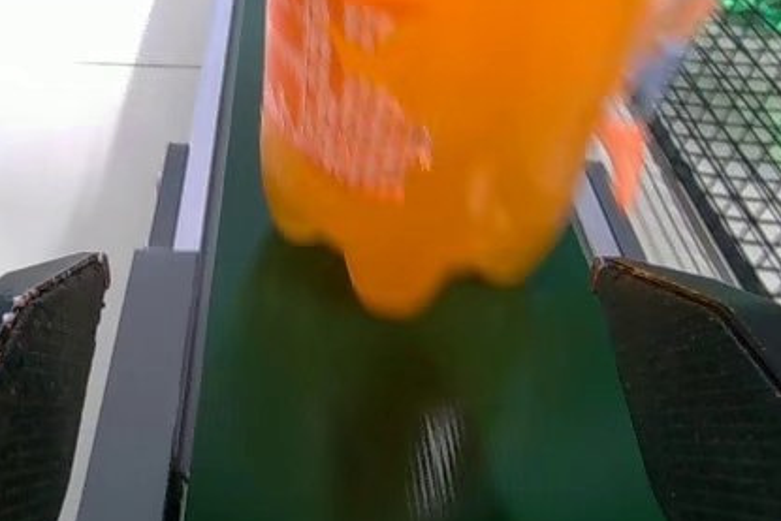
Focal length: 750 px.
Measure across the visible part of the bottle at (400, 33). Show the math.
Actual size ≈ 5.7 cm
Edges: (268, 28), (631, 44)
Apparent size = √((631 − 268)² + (44 − 28)²) = 363 px
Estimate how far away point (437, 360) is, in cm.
14.1
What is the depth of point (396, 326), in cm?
14.6
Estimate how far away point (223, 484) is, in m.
0.12
